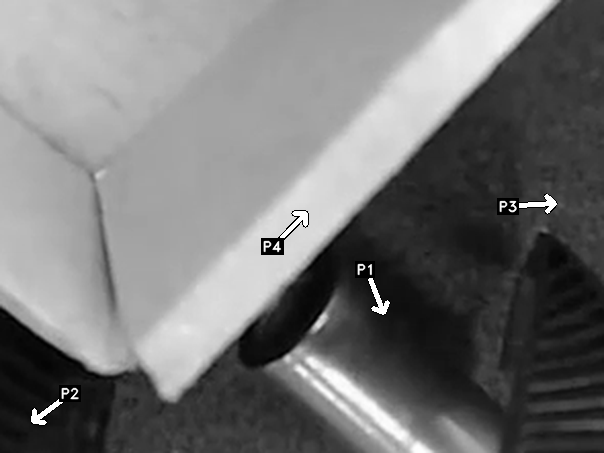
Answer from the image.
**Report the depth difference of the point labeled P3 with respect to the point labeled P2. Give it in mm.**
42 millimetres

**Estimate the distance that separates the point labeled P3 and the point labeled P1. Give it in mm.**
32 millimetres

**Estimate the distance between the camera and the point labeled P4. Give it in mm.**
86 millimetres

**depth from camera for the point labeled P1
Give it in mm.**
121 millimetres

